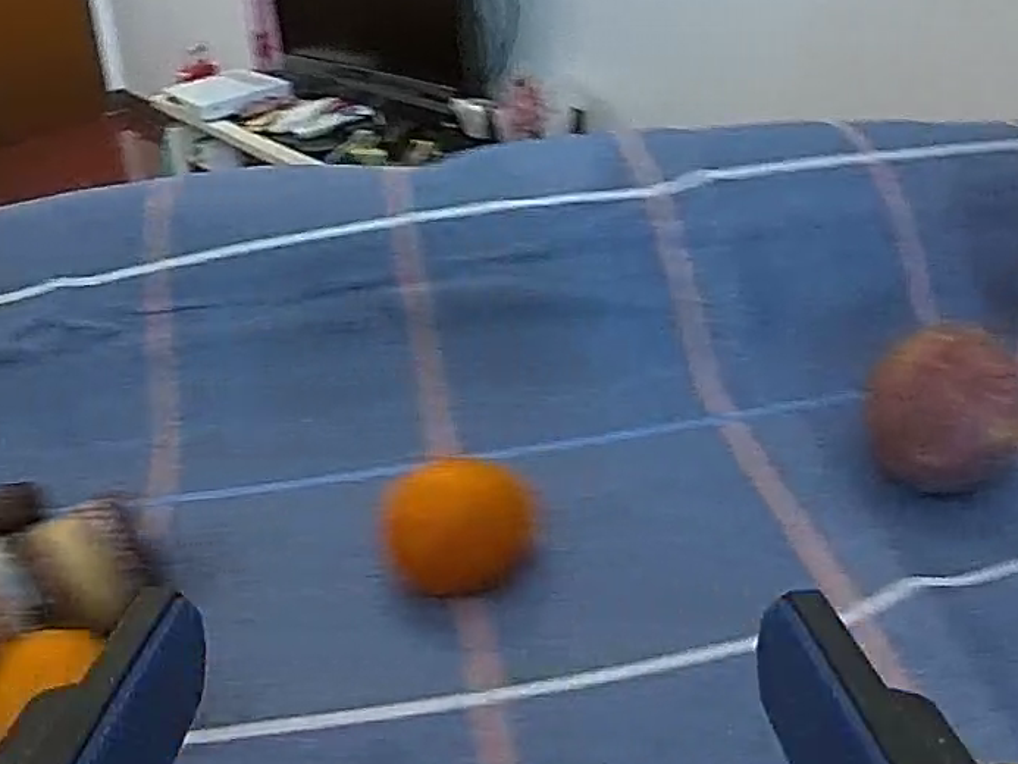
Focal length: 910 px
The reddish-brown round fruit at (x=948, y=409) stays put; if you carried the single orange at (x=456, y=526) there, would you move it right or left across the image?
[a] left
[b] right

b

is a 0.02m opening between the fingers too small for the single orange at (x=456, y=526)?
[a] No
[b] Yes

b

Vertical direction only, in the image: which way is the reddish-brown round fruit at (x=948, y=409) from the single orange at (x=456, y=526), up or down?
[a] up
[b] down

a

